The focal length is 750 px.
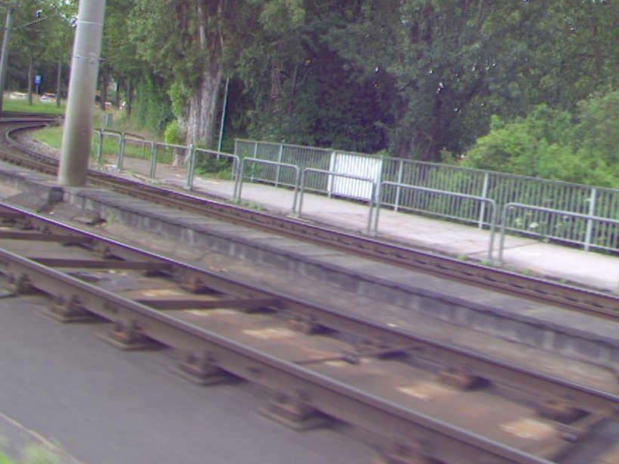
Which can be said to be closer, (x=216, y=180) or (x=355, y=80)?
(x=216, y=180)

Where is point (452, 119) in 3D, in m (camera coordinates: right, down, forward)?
(4.88, -3.66, 24.96)

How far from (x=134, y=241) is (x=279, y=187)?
1155 cm

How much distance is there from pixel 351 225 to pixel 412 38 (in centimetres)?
1448

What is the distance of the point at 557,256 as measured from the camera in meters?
12.4

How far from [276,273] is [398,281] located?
1.62 metres

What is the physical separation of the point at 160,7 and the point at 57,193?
545 inches

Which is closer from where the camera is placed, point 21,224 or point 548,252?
point 21,224

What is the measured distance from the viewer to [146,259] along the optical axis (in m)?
7.76

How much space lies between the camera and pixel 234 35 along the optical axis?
25178 mm

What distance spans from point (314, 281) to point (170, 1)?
19.1 m

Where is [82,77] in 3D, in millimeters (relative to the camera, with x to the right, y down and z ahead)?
(-3410, -2299, 12057)

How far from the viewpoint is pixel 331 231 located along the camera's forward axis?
11.8 m

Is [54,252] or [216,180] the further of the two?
[216,180]

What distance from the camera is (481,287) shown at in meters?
7.82

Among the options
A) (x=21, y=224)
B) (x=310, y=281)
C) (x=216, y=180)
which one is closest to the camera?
(x=310, y=281)

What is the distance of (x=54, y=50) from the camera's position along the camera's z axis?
8124 centimetres

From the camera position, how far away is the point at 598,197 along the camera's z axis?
14289mm

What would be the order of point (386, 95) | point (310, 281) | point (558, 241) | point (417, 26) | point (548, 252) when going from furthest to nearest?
point (386, 95), point (417, 26), point (558, 241), point (548, 252), point (310, 281)

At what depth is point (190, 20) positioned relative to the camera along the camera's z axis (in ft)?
82.2

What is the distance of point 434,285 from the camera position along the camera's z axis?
6.74 m

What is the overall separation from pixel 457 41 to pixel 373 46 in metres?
3.55

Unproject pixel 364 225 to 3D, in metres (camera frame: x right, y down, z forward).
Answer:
(1.06, -0.12, 14.20)
